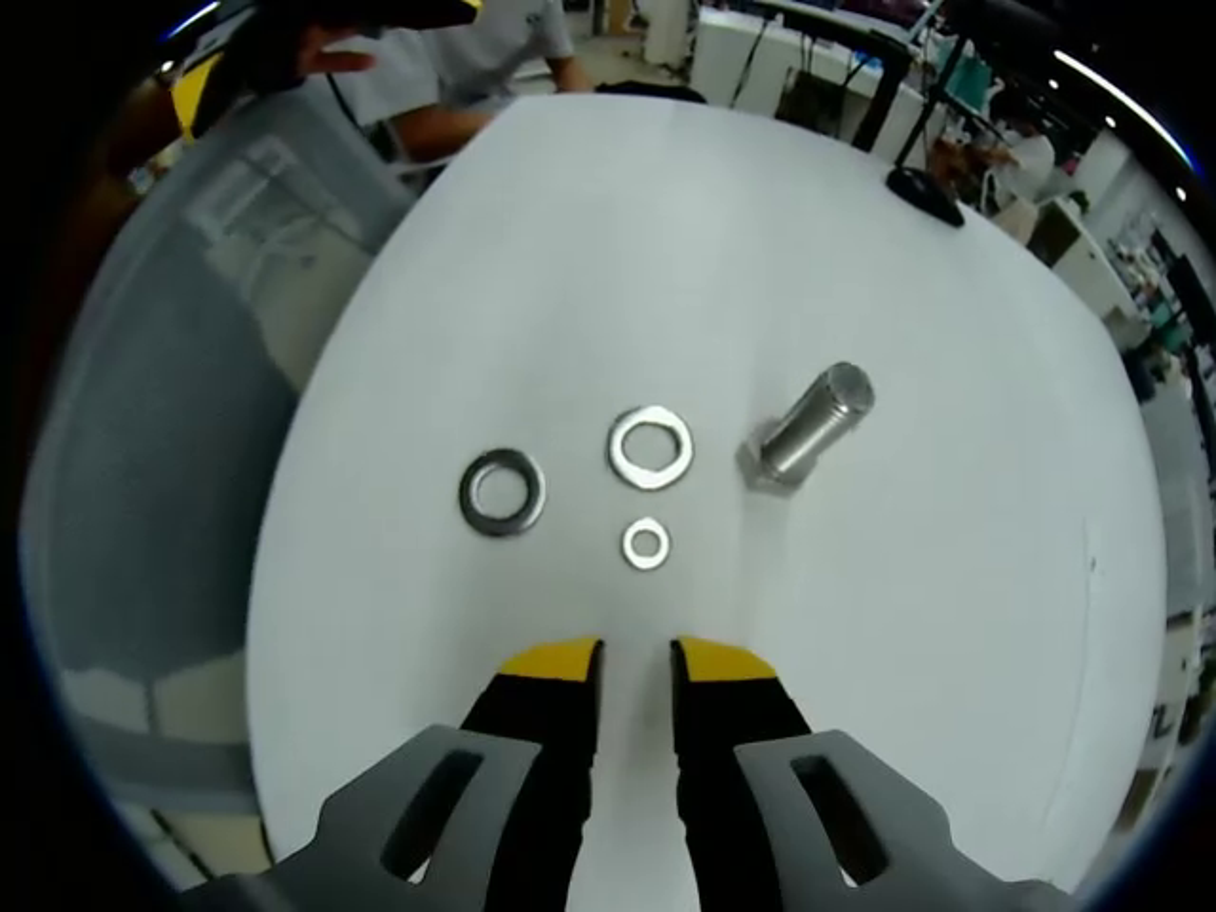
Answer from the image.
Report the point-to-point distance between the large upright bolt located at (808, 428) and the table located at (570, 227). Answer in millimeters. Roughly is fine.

183

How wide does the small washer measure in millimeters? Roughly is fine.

18

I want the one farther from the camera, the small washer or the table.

table

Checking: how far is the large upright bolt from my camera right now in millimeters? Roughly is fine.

118

